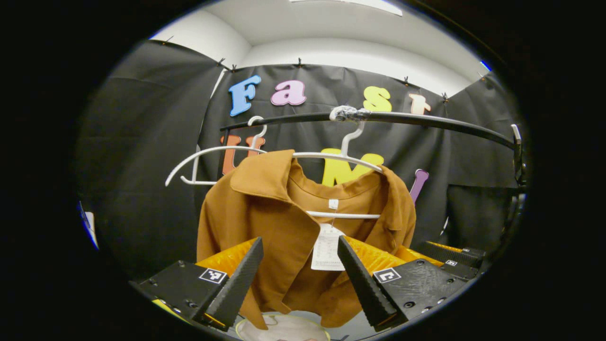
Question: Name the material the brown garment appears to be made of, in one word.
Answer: Fabric

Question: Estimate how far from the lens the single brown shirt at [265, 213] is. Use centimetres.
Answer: 18.5

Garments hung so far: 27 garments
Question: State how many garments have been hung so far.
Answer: So far, 27 garments have been hung.

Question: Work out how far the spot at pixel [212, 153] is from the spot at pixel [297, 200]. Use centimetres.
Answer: 79.5

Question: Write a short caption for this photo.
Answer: Robot gripper facing a hanging brown garment

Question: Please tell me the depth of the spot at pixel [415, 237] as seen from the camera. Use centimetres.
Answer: 63.2

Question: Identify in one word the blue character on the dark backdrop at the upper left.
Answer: F

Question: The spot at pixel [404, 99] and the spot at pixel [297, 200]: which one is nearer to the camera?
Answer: spot at pixel [297, 200]

